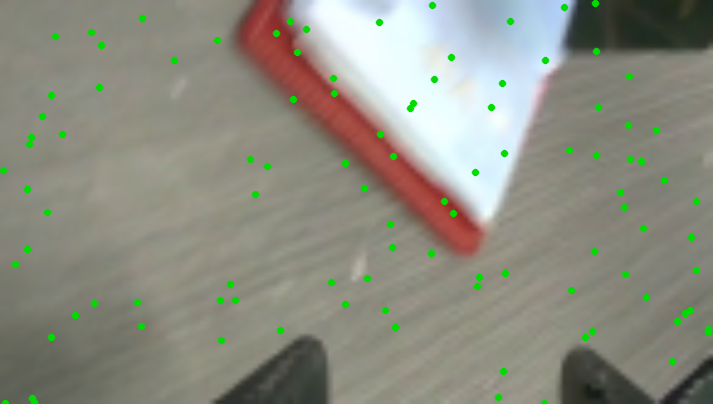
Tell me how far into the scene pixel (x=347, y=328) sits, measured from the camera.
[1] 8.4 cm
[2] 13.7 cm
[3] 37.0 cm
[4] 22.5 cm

[4]

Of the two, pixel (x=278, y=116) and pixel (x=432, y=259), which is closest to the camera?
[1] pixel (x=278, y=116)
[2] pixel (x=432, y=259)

[1]

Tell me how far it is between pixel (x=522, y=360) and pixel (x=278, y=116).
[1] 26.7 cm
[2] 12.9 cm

[2]

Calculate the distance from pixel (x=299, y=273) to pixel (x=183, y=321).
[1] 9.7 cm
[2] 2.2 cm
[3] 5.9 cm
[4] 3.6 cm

[4]

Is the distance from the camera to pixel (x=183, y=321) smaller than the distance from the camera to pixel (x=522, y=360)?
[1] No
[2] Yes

[2]

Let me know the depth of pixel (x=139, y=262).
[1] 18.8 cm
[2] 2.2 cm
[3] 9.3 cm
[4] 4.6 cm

[1]

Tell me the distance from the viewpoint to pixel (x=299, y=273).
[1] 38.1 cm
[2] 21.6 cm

[2]

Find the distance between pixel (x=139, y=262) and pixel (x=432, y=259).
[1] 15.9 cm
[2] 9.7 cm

[2]

